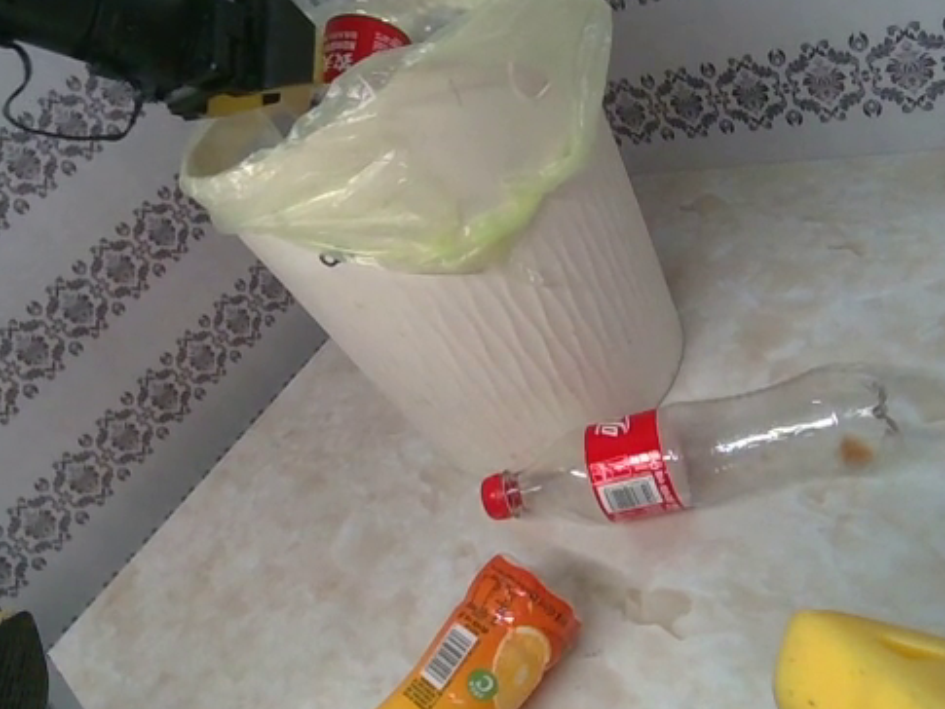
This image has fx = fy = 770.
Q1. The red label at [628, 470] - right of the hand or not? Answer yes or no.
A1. yes

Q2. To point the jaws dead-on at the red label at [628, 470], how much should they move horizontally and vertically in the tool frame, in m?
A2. 0.130 m right, 0.178 m down

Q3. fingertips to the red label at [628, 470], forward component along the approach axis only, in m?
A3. 0.303 m

